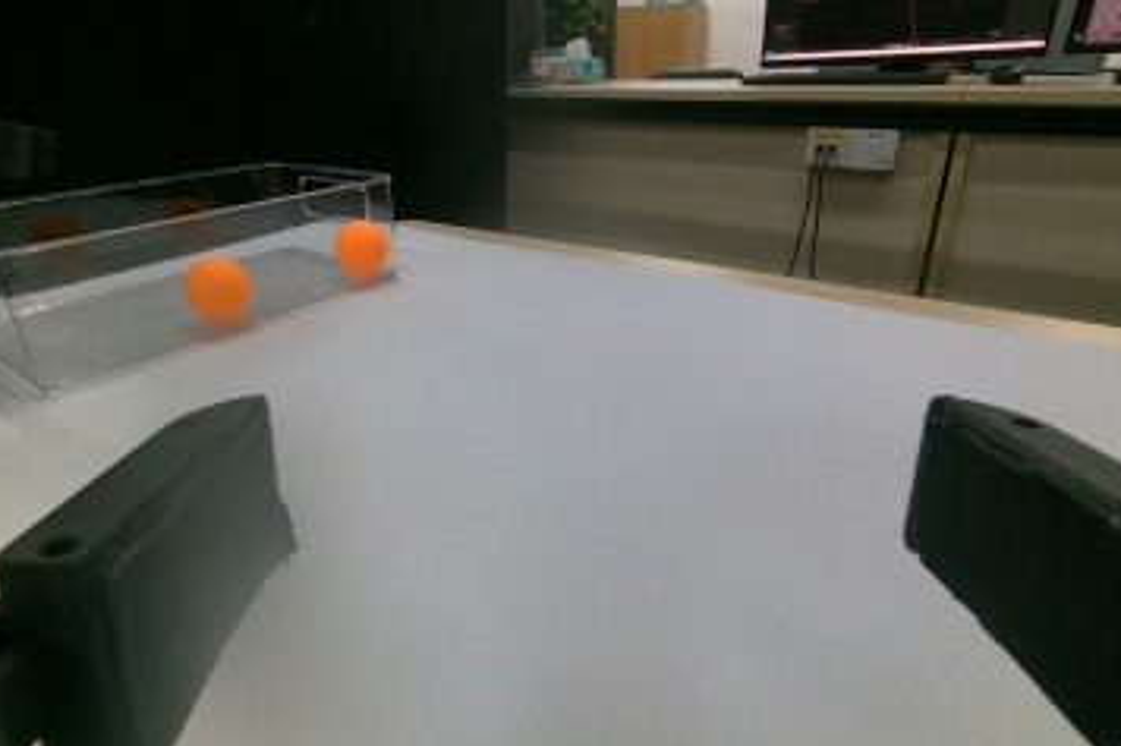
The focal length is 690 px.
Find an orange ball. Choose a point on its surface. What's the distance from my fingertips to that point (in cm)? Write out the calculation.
Where the fingertips would meet: at (582, 417), depth ~ 11.2 cm
Orange ball: at (221, 288), depth ~ 40.8 cm
Forward = object depth - fingertip depth = 40.8 - 11.2 = 29.6 cm
Right of the fingertips ~ -19.2 cm
Down from the fingertips ~ -6.0 cm
Total distance = sqrt(forward**2 + right**2 + down**2) = sqrt(29.6**2 + (-19.2)**2 + (-6.0)**2) = 35.8 cm
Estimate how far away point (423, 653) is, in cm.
19.7
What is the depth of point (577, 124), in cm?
178.3
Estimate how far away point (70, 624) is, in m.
0.055
